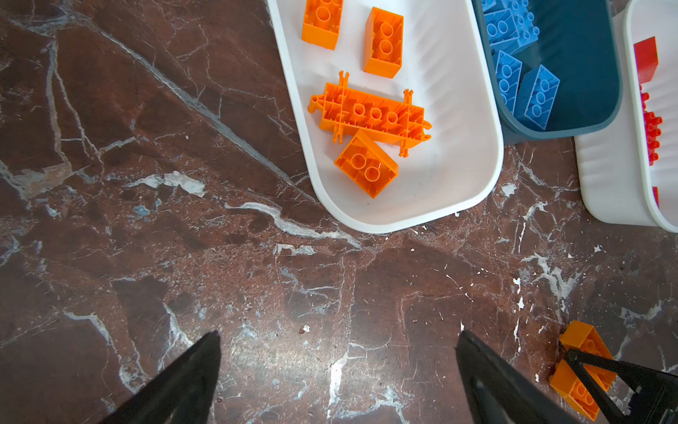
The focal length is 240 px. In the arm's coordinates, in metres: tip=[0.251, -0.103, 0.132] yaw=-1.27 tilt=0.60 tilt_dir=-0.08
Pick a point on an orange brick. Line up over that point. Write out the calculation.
Orange brick: at (363, 161)
Where the gripper would land: (300, 284)
Offset right in the picture ~ 0.051 m
Offset up in the picture ~ 0.103 m
Picture right, in the arm's axes = (cos(yaw), sin(yaw)) = (cos(-1.27), sin(-1.27)) = (0.296, -0.955)
Picture up, in the arm's axes = (-sin(yaw), cos(yaw)) = (0.955, 0.296)
Move = offset right * picture right + offset up * picture up = 0.051 * (0.296, -0.955) + 0.103 * (0.955, 0.296) = (0.113, -0.018) m
New position = tip + move = (0.251, -0.103) + (0.113, -0.018) = (0.364, -0.121) m
Distance to move = sqrt(0.113**2 + (-0.018)**2) = 0.114 m
Lined up to begin with (within 0.02 m)? 0.114 >= 0.02, so no
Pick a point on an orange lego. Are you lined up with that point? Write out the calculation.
Orange lego: at (392, 121)
Where the gripper would land: (300, 284)
Offset right in the picture ~ 0.081 m
Offset up in the picture ~ 0.140 m
Picture right, in the arm's axes = (cos(yaw), sin(yaw)) = (cos(-1.27), sin(-1.27)) = (0.296, -0.955)
Picture up, in the arm's axes = (-sin(yaw), cos(yaw)) = (0.955, 0.296)
Move = offset right * picture right + offset up * picture up = 0.081 * (0.296, -0.955) + 0.140 * (0.955, 0.296) = (0.158, -0.036) m
New position = tip + move = (0.251, -0.103) + (0.158, -0.036) = (0.409, -0.139) m
Distance to move = sqrt(0.158**2 + (-0.036)**2) = 0.162 m
Lined up (within 0.02 m)? 0.162 >= 0.02, so no
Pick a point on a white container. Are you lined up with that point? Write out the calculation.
White container: at (450, 168)
Where the gripper would land: (300, 284)
Offset right in the picture ~ 0.145 m
Offset up in the picture ~ 0.103 m
Picture right, in the arm's axes = (cos(yaw), sin(yaw)) = (cos(-1.27), sin(-1.27)) = (0.296, -0.955)
Picture up, in the arm's axes = (-sin(yaw), cos(yaw)) = (0.955, 0.296)
Move = offset right * picture right + offset up * picture up = 0.145 * (0.296, -0.955) + 0.103 * (0.955, 0.296) = (0.141, -0.108) m
New position = tip + move = (0.251, -0.103) + (0.141, -0.108) = (0.392, -0.211) m
Distance to move = sqrt(0.141**2 + (-0.108)**2) = 0.178 m
Lined up (within 0.02 m)? 0.178 >= 0.02, so no
